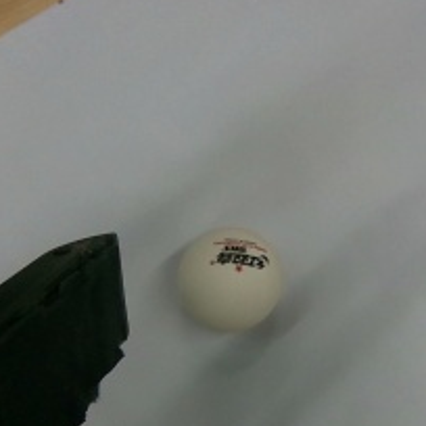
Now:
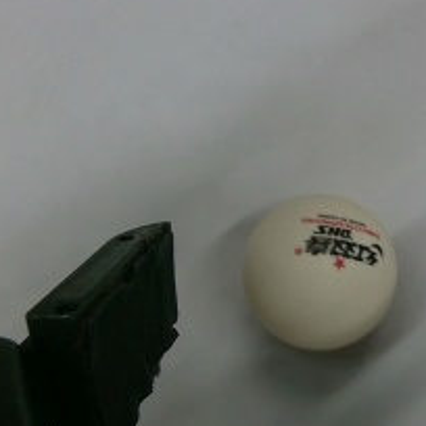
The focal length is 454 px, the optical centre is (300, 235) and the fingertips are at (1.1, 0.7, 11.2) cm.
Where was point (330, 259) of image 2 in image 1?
[232, 266]
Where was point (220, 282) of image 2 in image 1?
[163, 296]
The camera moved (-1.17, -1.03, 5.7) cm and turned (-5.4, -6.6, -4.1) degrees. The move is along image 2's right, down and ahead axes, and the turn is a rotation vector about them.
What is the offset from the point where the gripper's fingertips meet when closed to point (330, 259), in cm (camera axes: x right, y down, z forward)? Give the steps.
In image 1: (232, 266)
Lens distortion: small
With the camera's turn undone = (232, 266) rotated by (5.4, 6.6, 4.1) degrees = (284, 220)
Parallax in x = 284 - 330 = -46 px
Pixels from centre = 284 - 300 = -16 px
Depth = (focal length * move right - pixels from centre * move ahead) / parallax = (454 * (-1.17) - (-16) * 5.7) / (-46) = (-531.18 - (-91.2)) / (-46) = -439.98 / (-46) = 9.6 cm
Right of the camera = (x - centre x) * depth / focal length = (330 - 300) * 9.6 / 454 = 0.6 cm
Down from the camera = (y - centre y) * depth / focal length = (259 - 235) * 9.6 / 454 = 0.5 cm
From the fingertips = (right, down, depth) - fingertips = (0.6, 0.5, 9.6) - (1.1, 0.7, 11.2) = (-0.5, -0.2, -1.6) cm
Is that point where the fingertips would close? yes
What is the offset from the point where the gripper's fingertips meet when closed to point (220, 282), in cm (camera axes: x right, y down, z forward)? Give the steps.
In image 1: (163, 296)
Lens distortion: small
With the camera's turn undone = (163, 296) rotated by (5.4, 6.6, 4.1) degrees = (217, 244)
Parallax in y = 244 - 282 = -38 px
Pixels from centre = 244 - 235 = 9 px
Depth = (focal length * move down - pixels from centre * move ahead) / parallax = (454 * (-1.03) - 9 * 5.7) / (-38) = (-467.62 - 51.3) / (-38) = -518.92 / (-38) = 13.7 cm
Right of the camera = (x - centre x) * depth / focal length = (220 - 300) * 13.7 / 454 = -2.4 cm
Down from the camera = (y - centre y) * depth / focal length = (282 - 235) * 13.7 / 454 = 1.4 cm
From the fingertips = (right, down, depth) - fingertips = (-2.4, 1.4, 13.7) - (1.1, 0.7, 11.2) = (-3.5, 0.7, 2.5) cm
Is that point where the fingertips would close? no
